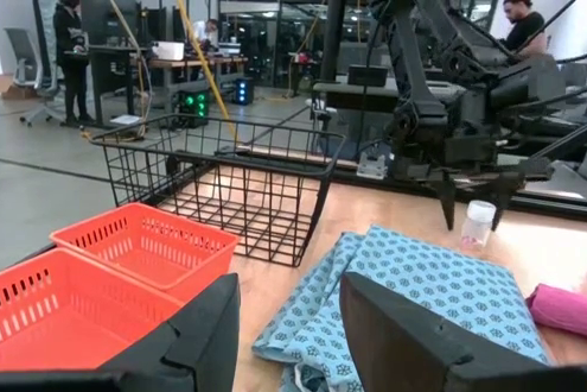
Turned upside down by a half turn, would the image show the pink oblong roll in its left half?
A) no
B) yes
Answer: B)
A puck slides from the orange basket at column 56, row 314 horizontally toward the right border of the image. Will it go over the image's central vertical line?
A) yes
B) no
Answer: A)
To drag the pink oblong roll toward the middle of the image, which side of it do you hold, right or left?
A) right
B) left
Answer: B)
